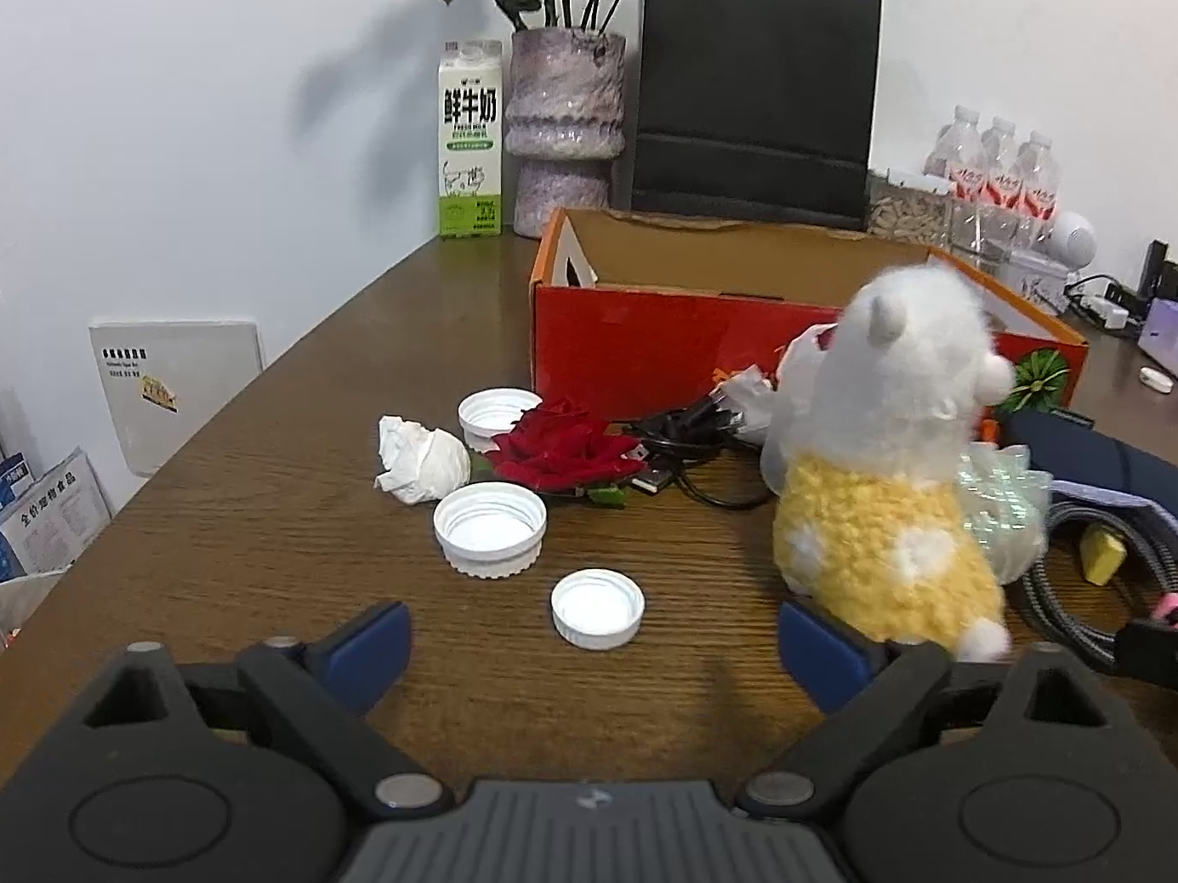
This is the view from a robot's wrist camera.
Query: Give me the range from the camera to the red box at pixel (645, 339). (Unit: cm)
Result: It's about 29.3cm away.
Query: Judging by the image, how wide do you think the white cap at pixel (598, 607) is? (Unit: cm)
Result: Close to 3.1cm.
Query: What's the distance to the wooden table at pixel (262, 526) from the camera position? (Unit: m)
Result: Maybe 0.244m.
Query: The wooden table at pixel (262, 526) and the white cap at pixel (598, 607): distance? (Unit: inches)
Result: About 5.9in, straight-line.
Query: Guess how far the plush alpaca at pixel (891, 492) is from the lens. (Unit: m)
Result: I'd estimate 0.178m.
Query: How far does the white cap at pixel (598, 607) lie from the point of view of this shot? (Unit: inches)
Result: It's 8.2in away.
